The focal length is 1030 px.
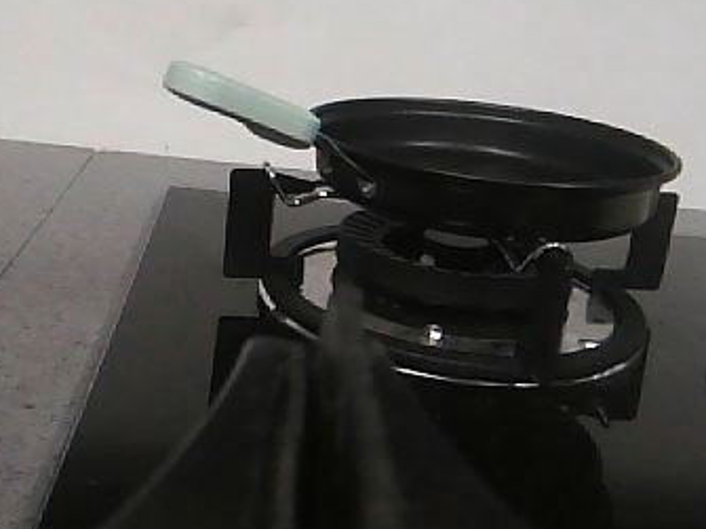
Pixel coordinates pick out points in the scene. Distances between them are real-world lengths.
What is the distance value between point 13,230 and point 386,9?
0.307 meters

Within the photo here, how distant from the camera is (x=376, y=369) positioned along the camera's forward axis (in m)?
0.115

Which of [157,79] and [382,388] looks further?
[157,79]

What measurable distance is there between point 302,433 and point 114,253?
435mm

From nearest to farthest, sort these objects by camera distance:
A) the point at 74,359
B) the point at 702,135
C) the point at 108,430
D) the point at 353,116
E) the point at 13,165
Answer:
the point at 108,430 < the point at 74,359 < the point at 353,116 < the point at 13,165 < the point at 702,135

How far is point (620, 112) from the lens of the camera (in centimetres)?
74.8

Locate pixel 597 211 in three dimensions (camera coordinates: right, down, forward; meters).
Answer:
(0.098, -0.021, 0.417)

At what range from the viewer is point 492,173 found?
0.504 metres

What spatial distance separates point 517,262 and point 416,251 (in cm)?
5.1

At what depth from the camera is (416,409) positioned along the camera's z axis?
10.6cm

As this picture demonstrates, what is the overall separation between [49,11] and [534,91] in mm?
345

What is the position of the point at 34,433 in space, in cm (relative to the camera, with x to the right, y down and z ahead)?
(-10.7, 5.6, 35.1)

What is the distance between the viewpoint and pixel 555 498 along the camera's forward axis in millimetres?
345

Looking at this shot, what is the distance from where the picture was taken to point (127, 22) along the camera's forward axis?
0.699 metres

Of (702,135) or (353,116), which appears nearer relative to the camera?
(353,116)

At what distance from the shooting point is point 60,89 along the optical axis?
2.338 ft

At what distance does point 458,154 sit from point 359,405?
0.424 meters

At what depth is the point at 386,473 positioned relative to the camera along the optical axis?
9.0 centimetres

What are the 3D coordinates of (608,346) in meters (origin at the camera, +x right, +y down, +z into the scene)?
(0.110, 0.035, 0.454)

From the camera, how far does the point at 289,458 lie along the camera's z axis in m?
0.101

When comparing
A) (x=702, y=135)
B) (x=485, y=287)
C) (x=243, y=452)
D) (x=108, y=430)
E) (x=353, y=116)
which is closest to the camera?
(x=243, y=452)

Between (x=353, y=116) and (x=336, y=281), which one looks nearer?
(x=336, y=281)

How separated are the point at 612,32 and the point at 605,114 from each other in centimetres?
6.0
